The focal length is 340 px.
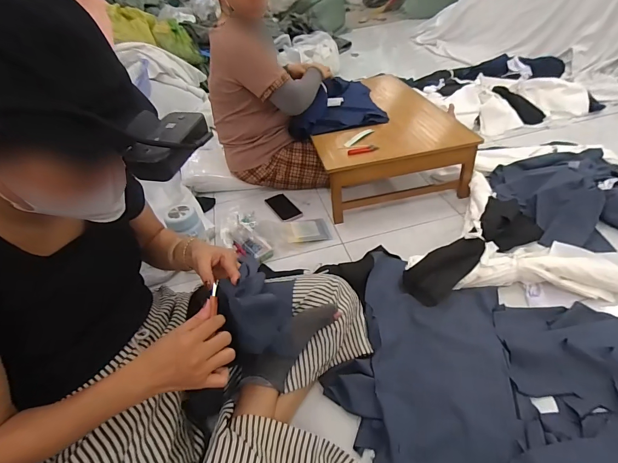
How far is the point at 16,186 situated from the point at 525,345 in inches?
35.39

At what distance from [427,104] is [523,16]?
1219mm

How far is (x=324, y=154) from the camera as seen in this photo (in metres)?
1.07

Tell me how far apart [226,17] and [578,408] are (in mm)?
1378

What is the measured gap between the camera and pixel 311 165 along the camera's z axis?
1.25 metres

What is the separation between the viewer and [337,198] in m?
1.10

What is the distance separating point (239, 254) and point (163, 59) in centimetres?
143.7

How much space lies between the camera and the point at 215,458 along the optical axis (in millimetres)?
514

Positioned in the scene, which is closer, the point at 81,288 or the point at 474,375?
the point at 81,288

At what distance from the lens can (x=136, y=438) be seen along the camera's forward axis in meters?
0.53

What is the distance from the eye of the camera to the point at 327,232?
1.10 m

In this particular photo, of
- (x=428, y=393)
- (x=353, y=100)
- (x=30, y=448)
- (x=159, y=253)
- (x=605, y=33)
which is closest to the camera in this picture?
(x=30, y=448)

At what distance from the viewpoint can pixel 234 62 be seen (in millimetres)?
1128

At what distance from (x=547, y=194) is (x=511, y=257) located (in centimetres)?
27.9

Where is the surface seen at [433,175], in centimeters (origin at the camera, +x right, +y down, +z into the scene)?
(45.6, -20.4, 126.3)

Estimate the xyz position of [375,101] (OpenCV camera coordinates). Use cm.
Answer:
(27.0, -53.3, 141.2)

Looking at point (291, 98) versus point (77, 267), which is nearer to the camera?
point (77, 267)

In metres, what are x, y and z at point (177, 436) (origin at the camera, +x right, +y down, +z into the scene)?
(-0.219, 0.342, 0.575)

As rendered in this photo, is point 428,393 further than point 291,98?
No

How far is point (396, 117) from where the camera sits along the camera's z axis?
49.66 inches

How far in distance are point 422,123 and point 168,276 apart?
0.97 meters

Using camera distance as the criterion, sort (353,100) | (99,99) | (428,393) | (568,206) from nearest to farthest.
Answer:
(99,99)
(428,393)
(568,206)
(353,100)

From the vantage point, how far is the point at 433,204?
1.18 m
